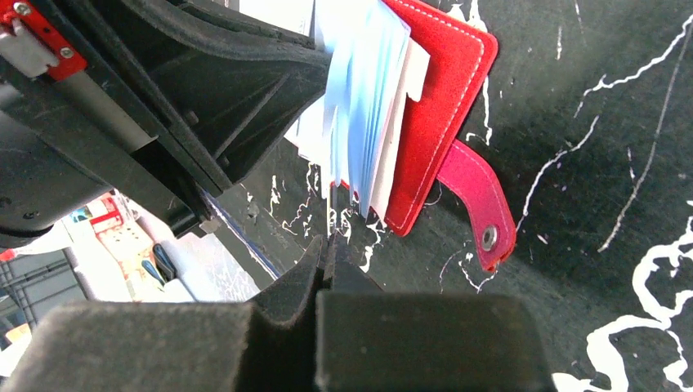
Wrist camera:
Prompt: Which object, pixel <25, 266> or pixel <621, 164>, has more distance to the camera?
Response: Looks like pixel <25, 266>.

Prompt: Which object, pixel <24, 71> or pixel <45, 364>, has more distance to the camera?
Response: Looks like pixel <24, 71>.

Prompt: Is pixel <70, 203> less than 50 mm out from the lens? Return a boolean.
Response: false

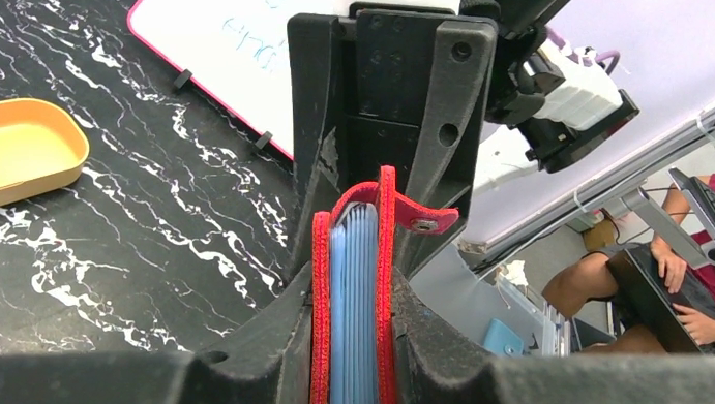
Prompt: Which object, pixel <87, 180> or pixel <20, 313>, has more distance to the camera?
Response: Looks like pixel <87, 180>.

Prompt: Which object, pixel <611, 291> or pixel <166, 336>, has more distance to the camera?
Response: Looks like pixel <611, 291>.

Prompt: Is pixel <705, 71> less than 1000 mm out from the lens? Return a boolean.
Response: true

